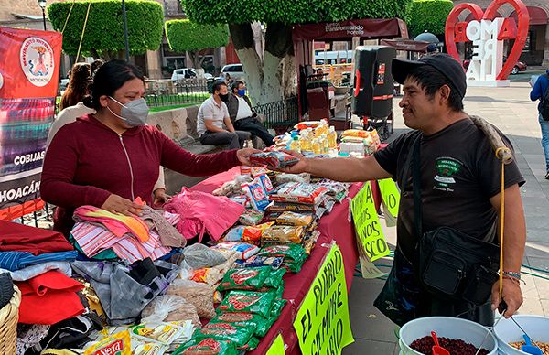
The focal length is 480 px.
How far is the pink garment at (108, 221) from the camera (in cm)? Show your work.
Edges: (73, 214), (149, 231)
Actual size: about 38.0 cm
Apparent size = sqrt((149 - 73)^2 + (231 - 214)^2) = 78 px
Distance from the camera = focal length * actual size / apparent size = 480 * 38.0 / 78 = 233.8 cm
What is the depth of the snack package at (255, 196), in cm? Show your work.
Edges: (249, 182), (263, 210)
Actual size: about 24.7 cm
Apparent size = sqrt((263 - 249)^2 + (210 - 182)^2) = 31 px
Distance from the camera = focal length * actual size / apparent size = 480 * 24.7 / 31 = 382.5 cm
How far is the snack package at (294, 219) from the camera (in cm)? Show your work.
Edges: (276, 218), (313, 221)
Actual size: about 25.1 cm
Apparent size = sqrt((313 - 276)^2 + (221 - 218)^2) = 37 px
Distance from the camera = focal length * actual size / apparent size = 480 * 25.1 / 37 = 325.6 cm
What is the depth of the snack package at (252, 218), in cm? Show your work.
Edges: (239, 218), (263, 217)
Actual size: about 17.2 cm
Apparent size = sqrt((263 - 239)^2 + (218 - 217)^2) = 24 px
Distance from the camera = focal length * actual size / apparent size = 480 * 17.2 / 24 = 344.0 cm
